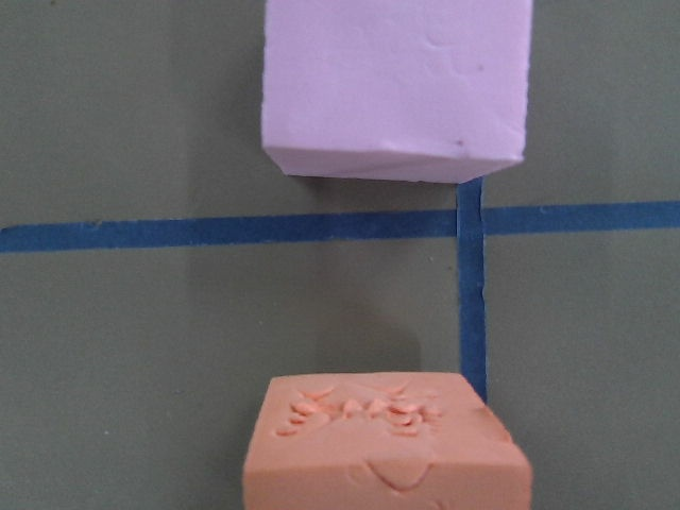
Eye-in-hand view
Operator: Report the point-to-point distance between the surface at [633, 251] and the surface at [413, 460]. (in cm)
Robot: 12.5 centimeters
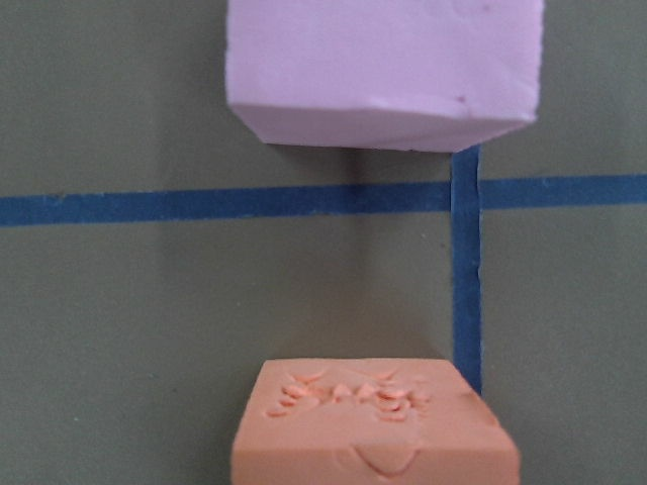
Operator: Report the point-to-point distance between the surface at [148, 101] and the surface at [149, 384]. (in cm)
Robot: 9.4 centimeters
